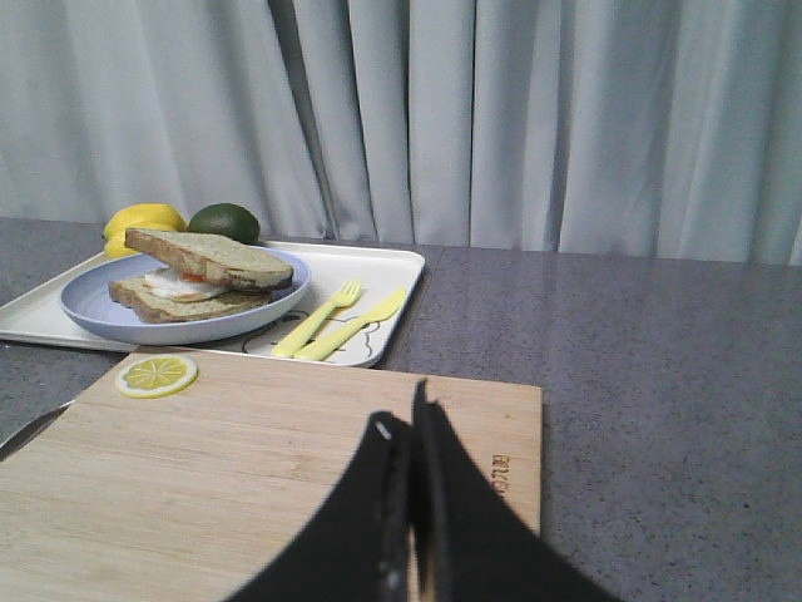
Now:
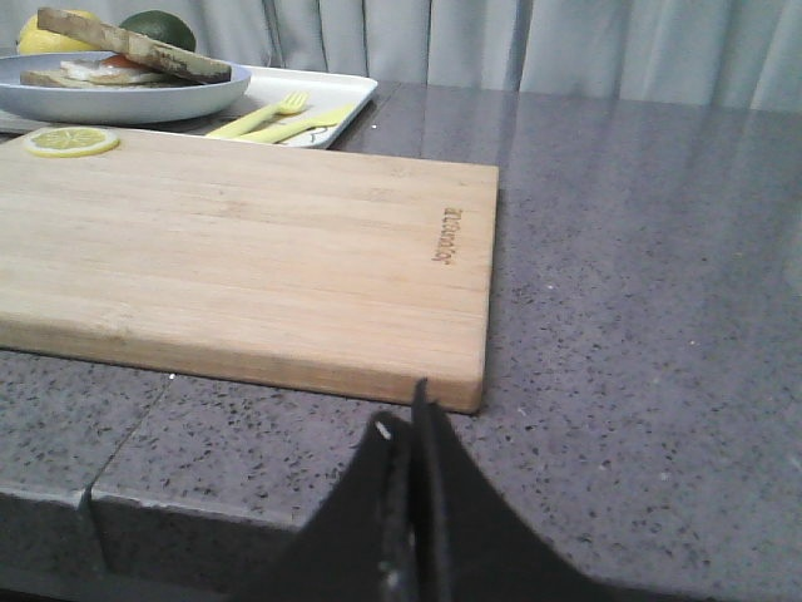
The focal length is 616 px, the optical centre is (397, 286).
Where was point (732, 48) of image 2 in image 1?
[765, 210]
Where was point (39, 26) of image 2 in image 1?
[126, 245]
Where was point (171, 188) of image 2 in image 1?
[245, 439]
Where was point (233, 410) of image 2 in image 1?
out of view
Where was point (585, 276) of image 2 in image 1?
[630, 536]
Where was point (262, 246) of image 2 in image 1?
hidden
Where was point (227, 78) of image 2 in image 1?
[289, 282]
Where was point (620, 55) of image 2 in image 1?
[655, 219]
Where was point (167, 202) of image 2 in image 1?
[243, 459]
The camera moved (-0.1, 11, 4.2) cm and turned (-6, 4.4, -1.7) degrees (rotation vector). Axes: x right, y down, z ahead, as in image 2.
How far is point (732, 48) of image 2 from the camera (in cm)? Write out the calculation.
In image 1: (765, 210)
Lens distortion: small
Corrected for the turn = (765, 210) rotated by (6, -4.4, 1.7) degrees = (712, 158)
Shift in y = 158 - 48 = 110 px
Pixels from centre = 158 - 286 = -128 px
Depth = (focal length * move down - pixels from centre * move ahead) / shift = (616 * 11 - (-128) * 4.2) / 110 = (6776 - (-537.6)) / 110 = 7313.6 / 110 = 66.5 cm
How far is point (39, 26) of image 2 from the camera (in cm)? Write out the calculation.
In image 1: (126, 245)
Lens distortion: small
Corrected for the turn = (126, 245) rotated by (6, -4.4, 1.7) degrees = (66, 167)
Shift in y = 167 - 26 = 141 px
Pixels from centre = 167 - 286 = -119 px
Depth = (focal length * move down - pixels from centre * move ahead) / shift = (616 * 11 - (-119) * 4.2) / 141 = (6776 - (-499.8)) / 141 = 7275.8 / 141 = 51.6 cm
